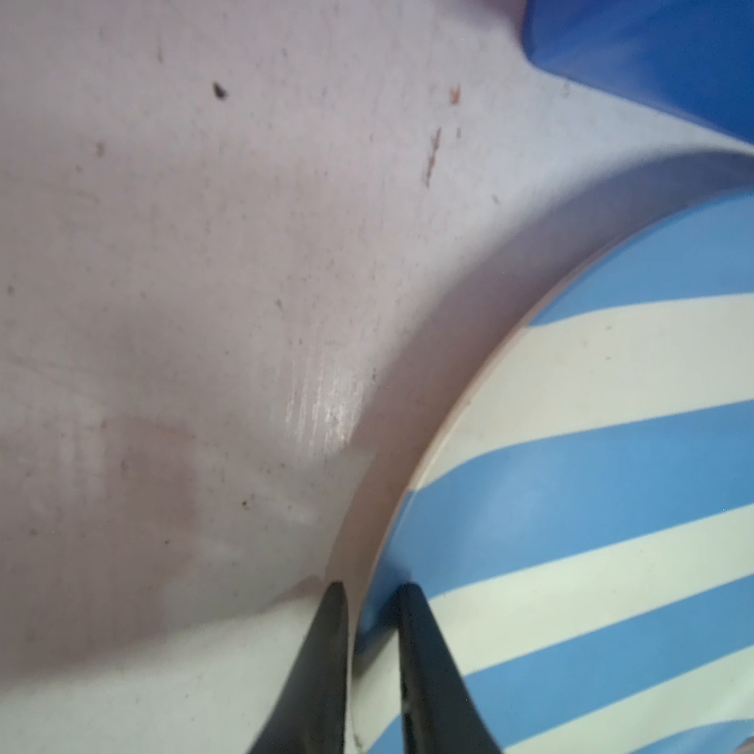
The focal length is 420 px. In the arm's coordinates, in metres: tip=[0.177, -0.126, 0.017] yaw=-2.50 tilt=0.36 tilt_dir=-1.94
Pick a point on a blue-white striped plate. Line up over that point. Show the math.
Blue-white striped plate: pixel (663, 459)
Spot straight below the gripper: (368, 614)
Gap right in the picture ≈ 0.079 m
Gap up in the picture ≈ 0.024 m
Picture right, in the arm's axes = (cos(yaw), sin(yaw)) = (cos(-2.50), sin(-2.50)) = (-0.801, -0.598)
Picture up, in the arm's axes = (-sin(yaw), cos(yaw)) = (0.598, -0.801)
Move = gap right × picture right + gap up × picture up = 0.079 × (-0.801, -0.598) + 0.024 × (0.598, -0.801) = (-0.049, -0.066) m
Goal = tip + move = (0.177, -0.126) + (-0.049, -0.066) = (0.128, -0.192) m
Length of the move = √((-0.049)² + (-0.066)²) = 0.082 m
Lined up already (within 0.02 m)? 0.082 ≥ 0.02, so no
